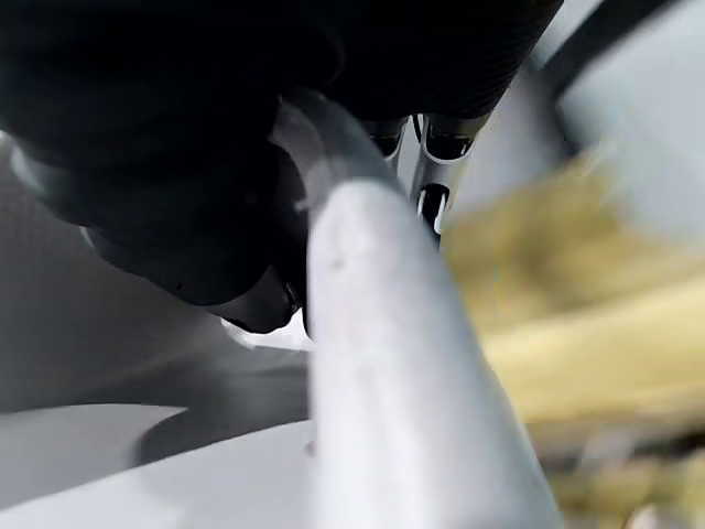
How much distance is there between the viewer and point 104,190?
6.1 cm

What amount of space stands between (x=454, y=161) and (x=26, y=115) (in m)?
0.113

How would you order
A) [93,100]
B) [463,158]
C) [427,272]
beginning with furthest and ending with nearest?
[463,158]
[427,272]
[93,100]

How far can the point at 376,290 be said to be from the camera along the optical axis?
2.55 inches

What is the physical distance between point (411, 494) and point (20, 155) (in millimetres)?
81

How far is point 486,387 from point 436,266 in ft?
0.080

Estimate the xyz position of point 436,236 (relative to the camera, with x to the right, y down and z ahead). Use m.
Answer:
(0.041, -0.018, 0.140)

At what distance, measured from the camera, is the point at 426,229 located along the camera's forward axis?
0.076 m

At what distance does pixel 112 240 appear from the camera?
0.076m

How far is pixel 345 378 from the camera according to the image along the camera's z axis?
0.062 m

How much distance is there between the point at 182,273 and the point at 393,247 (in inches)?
2.03

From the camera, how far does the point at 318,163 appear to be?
0.252 ft

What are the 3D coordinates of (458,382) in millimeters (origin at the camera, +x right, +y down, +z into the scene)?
(20, 17, 58)

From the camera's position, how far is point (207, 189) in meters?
0.067

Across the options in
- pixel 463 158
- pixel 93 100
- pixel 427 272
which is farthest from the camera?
pixel 463 158

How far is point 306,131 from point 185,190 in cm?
2.9

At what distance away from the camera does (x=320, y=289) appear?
0.233ft

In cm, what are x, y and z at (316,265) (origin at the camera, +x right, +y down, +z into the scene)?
(-0.4, -0.3, 7.3)

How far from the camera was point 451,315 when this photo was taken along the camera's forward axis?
2.59 inches

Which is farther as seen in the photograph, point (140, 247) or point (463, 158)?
point (463, 158)

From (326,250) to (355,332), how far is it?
0.019 m

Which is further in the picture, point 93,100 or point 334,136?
point 334,136

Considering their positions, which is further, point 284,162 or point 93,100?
point 284,162
